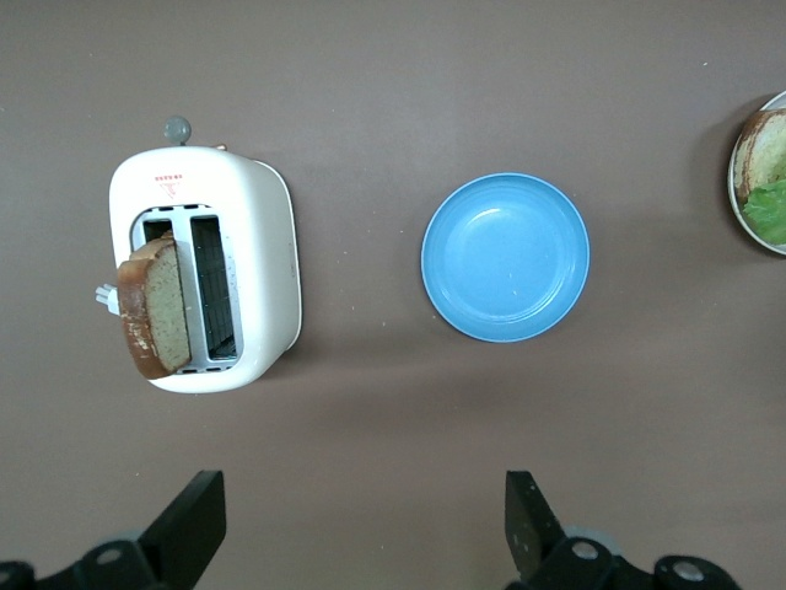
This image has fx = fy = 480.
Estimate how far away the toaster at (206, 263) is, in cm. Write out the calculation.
Actual size ≈ 21.6 cm
Edges: (193, 146), (221, 389)
Size in the image = √((221 − 193)² + (389 − 146)²) = 245 px
Distance from the camera = focal length × actual size ÷ size in the image = 480 × 21.6 ÷ 245 = 42.3 cm
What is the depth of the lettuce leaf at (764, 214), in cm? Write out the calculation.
Actual size ≈ 6.6 cm
Edges: (764, 184), (764, 240)
Size in the image = 240 − 184 = 56 px
Distance from the camera = focal length × actual size ÷ size in the image = 480 × 6.6 ÷ 56 = 56.6 cm
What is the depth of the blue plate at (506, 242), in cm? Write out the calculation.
Actual size ≈ 19.8 cm
Edges: (505, 173), (505, 341)
Size in the image = 341 − 173 = 168 px
Distance from the camera = focal length × actual size ÷ size in the image = 480 × 19.8 ÷ 168 = 56.6 cm
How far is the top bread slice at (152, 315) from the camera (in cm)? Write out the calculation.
Actual size ≈ 10.5 cm
Edges: (143, 246), (161, 376)
Size in the image = √((161 − 143)² + (376 − 246)²) = 131 px
Distance from the camera = focal length × actual size ÷ size in the image = 480 × 10.5 ÷ 131 = 38.5 cm
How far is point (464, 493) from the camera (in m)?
0.631
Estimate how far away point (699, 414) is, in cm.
61.6
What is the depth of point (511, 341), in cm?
57.7
